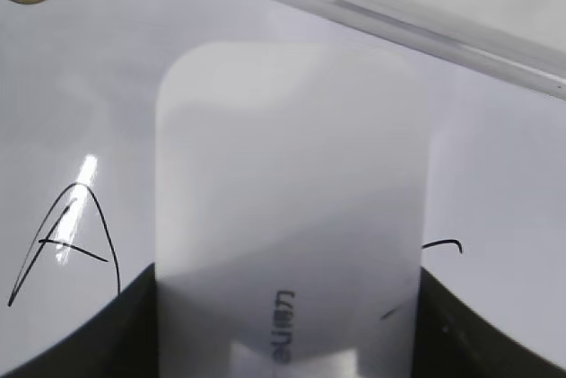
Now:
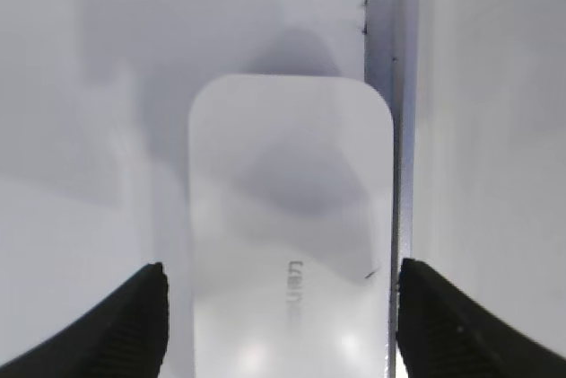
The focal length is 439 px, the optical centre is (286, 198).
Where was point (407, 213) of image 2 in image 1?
out of view
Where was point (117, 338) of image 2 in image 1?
on the gripper
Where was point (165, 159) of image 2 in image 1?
out of view
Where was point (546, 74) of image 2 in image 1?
out of view
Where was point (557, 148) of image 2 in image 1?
out of view
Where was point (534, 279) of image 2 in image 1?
out of view
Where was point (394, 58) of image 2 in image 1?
out of view
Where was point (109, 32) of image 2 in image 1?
out of view
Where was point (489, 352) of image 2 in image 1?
on the gripper
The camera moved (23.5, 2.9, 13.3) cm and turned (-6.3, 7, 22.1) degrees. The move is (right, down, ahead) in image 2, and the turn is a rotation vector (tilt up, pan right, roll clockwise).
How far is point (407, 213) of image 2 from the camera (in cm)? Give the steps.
Same point in image 1: out of view, so can't triangulate
Depth by eye ≈ 18.2 cm
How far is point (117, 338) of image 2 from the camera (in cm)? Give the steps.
Same point in image 1: it moves with the camera, so can't triangulate
Depth by eye ≈ 8.6 cm
